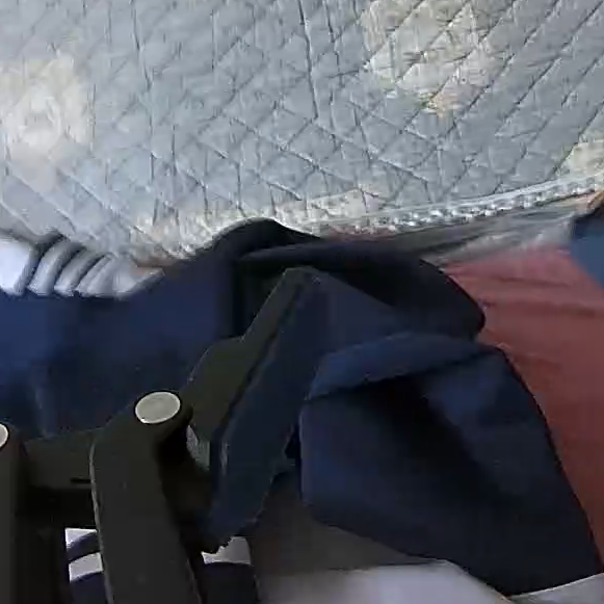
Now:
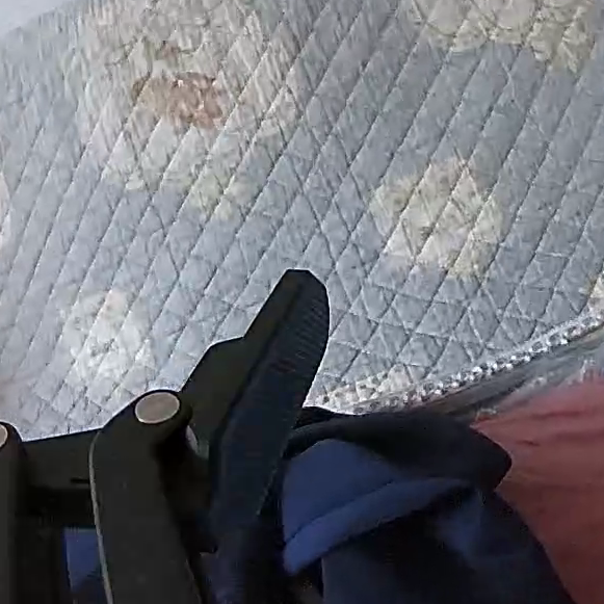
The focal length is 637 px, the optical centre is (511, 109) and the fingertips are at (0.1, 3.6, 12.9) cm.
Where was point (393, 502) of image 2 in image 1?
[395, 357]
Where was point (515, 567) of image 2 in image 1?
[512, 445]
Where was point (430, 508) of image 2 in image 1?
[434, 370]
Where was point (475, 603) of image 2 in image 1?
[470, 479]
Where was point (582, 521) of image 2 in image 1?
[552, 400]
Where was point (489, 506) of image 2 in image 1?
[506, 382]
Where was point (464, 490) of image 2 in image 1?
[473, 356]
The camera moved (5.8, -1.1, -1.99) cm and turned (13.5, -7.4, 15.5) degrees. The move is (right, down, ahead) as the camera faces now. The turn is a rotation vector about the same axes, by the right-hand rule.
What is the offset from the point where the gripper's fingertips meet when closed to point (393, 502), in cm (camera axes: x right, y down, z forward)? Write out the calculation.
In image 1: (395, 357)
Lens distortion: too large to triangulate
Estimated depth ≈ 21.1 cm
Right of the camera ≈ -4.6 cm
Down from the camera ≈ 15.3 cm
Offset = (right, down, depth) − fingertips = (-4.6, 15.3, 21.1) − (0.1, 3.6, 12.9) = (-4.7, 11.7, 8.2) cm
Between the fingers? no
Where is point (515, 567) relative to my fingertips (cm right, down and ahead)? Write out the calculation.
In image 1: (512, 445)
Lens distortion: large, but it mostly cancels out here
Without the rotation = (512, 445) rotated by (-13.5, 7.4, -15.5) degrees = (733, 649)
Parallax in x = 733 − 515 = 218 px
Pixels from centre = 733 − 511 = 222 px
Depth = (focal length × move right − pixels from centre × move ahead) / parallax = (637 × 5.8 − 222 × (-1.99)) / 218 = (3694.6 − (-441.78)) / 218 = 4136.38 / 218 = 19.0 cm
Right of the camera ≈ 0.1 cm
Down from the camera ≈ 16.8 cm
Offset = (right, down, depth) − fingertips = (0.1, 16.8, 19.0) − (0.1, 3.6, 12.9) = (0.0, 13.2, 6.1) cm
Between the fingers? no
